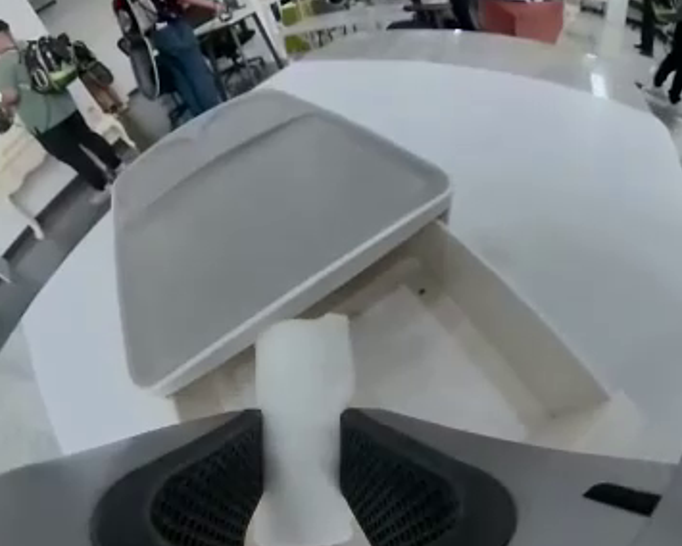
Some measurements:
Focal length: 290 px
In this image, the depth of pixel (463, 47) is roughly 0.43 meters.
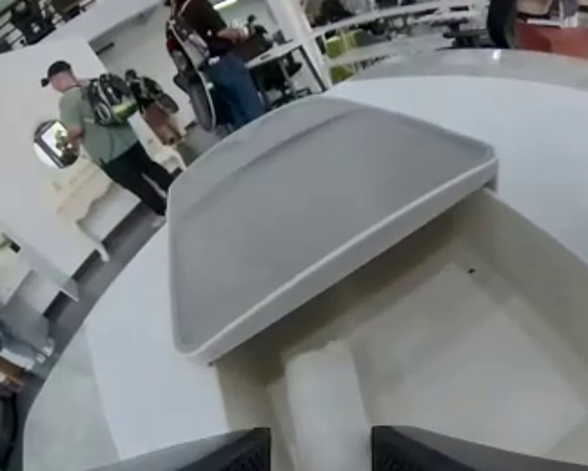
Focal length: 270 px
In this image, the depth of pixel (155, 180) is roughly 2.28 meters.
